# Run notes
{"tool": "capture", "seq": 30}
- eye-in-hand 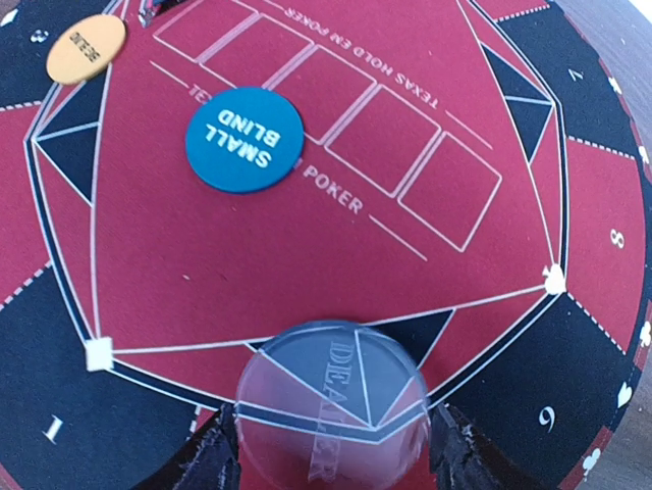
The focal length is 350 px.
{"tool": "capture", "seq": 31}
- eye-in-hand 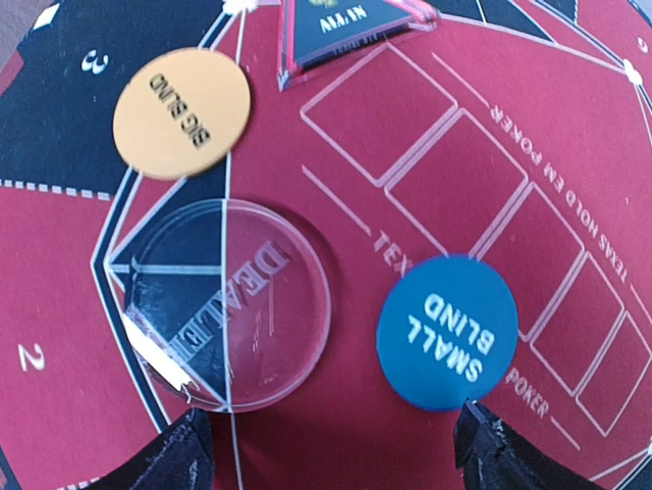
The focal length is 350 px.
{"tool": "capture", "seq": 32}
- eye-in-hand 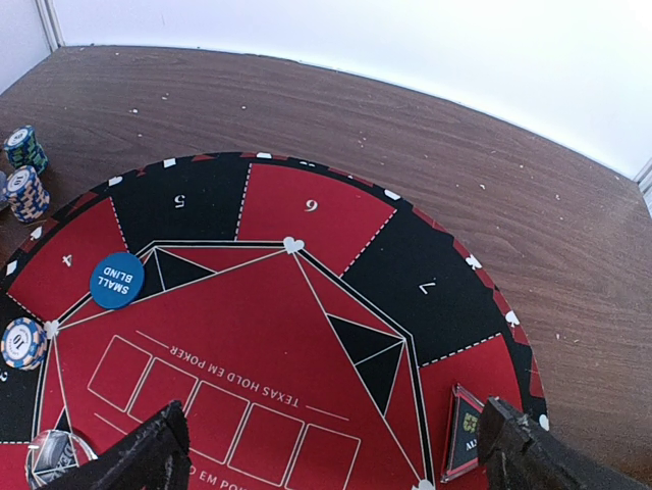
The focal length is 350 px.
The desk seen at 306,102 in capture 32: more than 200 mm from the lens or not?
Yes.
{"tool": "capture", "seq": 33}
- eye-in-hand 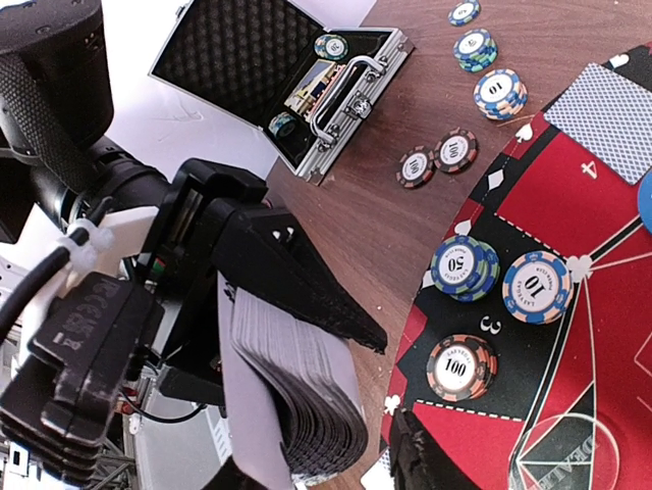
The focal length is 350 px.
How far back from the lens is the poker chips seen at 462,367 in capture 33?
182 mm.
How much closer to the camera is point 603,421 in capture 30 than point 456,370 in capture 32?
95 mm.
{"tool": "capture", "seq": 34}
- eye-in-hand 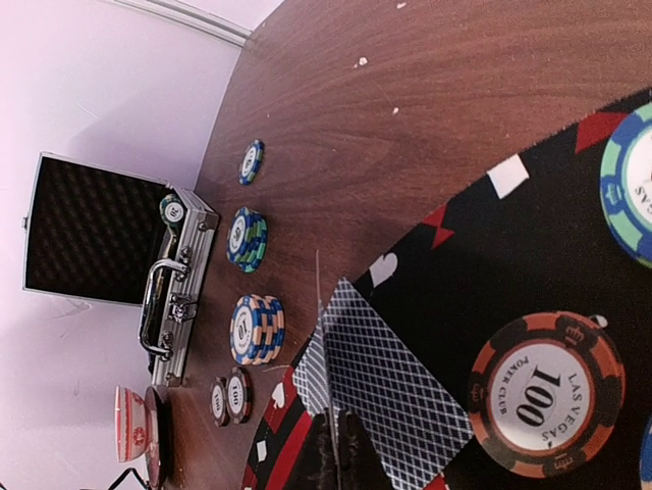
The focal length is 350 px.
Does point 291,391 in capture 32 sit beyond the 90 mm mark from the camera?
Yes.
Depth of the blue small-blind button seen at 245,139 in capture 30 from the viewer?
131 mm.
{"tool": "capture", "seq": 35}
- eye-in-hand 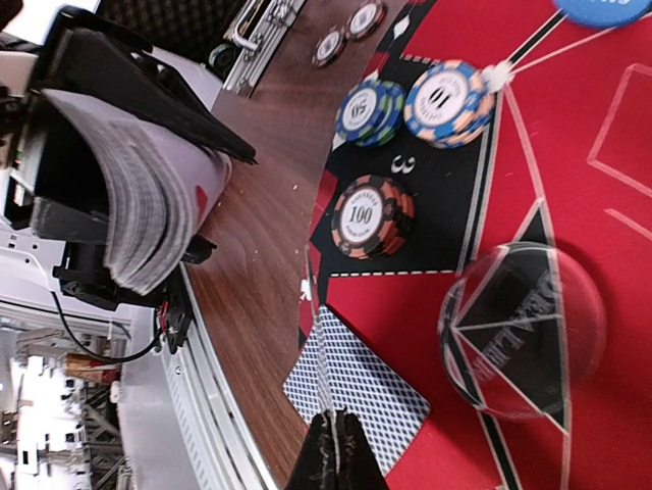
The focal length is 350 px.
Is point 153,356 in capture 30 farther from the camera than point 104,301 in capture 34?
No.
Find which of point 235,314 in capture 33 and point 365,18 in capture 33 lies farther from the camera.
Point 365,18 in capture 33.
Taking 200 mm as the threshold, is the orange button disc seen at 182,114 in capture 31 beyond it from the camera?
No.
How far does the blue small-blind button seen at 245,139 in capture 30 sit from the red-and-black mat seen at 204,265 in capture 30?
52 mm.
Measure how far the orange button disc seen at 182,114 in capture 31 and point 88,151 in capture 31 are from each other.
39 mm.
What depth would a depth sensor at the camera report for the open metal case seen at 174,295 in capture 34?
317 mm.
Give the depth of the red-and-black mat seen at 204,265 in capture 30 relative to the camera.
123 mm.
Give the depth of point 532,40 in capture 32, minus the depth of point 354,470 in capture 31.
259 mm.
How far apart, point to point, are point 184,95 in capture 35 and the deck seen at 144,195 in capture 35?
82 mm.
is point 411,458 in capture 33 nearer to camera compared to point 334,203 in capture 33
Yes.
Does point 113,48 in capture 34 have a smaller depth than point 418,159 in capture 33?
No.
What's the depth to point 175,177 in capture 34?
509 mm.
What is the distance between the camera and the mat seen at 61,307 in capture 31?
93 mm.
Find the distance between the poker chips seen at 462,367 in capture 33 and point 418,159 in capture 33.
176 mm.
